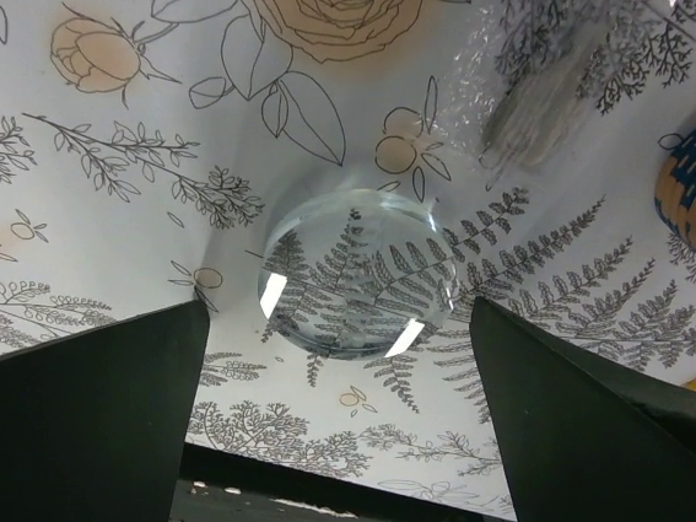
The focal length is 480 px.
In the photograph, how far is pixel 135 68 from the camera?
0.350 ft

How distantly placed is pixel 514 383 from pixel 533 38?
7.8cm

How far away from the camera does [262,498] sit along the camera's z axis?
0.224 meters

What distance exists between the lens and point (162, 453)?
112 mm

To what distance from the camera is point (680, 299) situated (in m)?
0.154

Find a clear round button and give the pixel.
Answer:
(355,278)

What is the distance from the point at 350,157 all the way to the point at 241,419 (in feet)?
0.388

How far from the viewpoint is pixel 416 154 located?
0.121 metres

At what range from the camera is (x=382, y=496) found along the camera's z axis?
232 millimetres

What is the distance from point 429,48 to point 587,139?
0.155ft

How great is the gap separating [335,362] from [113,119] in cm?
10.3

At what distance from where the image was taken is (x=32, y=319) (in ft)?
0.503

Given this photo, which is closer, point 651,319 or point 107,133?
point 107,133

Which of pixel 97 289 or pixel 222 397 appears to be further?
pixel 222 397

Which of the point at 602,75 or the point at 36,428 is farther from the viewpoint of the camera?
the point at 602,75

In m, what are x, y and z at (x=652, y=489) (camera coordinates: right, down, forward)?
(0.041, 0.031, 0.065)

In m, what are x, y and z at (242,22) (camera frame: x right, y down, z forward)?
(-0.023, -0.051, 0.102)

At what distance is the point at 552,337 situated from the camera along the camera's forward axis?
4.36 inches
